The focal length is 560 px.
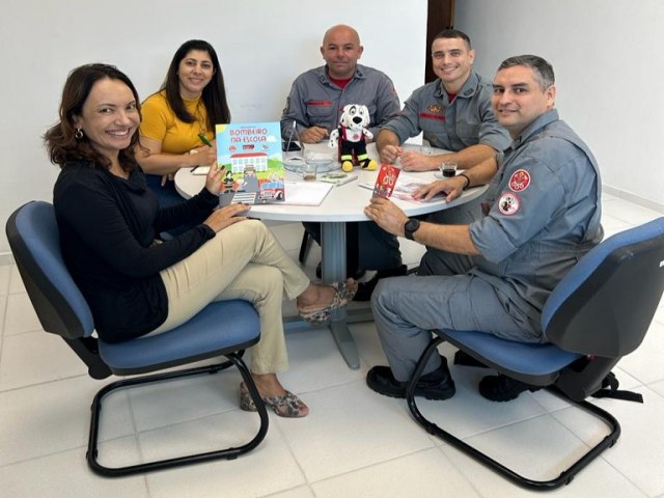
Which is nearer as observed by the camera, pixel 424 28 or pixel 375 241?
pixel 375 241

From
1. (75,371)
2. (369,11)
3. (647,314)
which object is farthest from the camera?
(369,11)

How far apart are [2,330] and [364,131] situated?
1.86 m

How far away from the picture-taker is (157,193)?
2.55 metres

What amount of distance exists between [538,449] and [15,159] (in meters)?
2.98

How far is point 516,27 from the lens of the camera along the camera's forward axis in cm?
475

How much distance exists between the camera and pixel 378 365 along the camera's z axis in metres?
2.23

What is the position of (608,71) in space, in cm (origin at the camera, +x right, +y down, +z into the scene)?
(197, -127, 403)

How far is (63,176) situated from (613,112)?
383 cm

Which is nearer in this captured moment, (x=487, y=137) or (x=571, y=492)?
(x=571, y=492)

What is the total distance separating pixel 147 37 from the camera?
3.12 m

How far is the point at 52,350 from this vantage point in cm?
241

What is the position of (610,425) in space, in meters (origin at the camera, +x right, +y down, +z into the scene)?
(0.93, 0.59, 1.89)

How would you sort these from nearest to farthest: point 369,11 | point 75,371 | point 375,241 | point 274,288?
point 274,288 → point 75,371 → point 375,241 → point 369,11

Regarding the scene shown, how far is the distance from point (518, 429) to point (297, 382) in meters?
0.82

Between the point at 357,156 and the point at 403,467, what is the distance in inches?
47.2

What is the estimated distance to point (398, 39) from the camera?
362 cm

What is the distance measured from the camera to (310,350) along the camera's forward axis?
2387 millimetres

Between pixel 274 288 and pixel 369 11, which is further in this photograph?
pixel 369 11

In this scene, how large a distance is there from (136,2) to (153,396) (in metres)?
2.14

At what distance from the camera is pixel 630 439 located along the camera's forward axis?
72.7 inches

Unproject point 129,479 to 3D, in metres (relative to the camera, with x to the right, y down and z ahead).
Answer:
(-0.62, 0.70, 1.72)

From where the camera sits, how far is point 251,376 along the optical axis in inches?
74.6
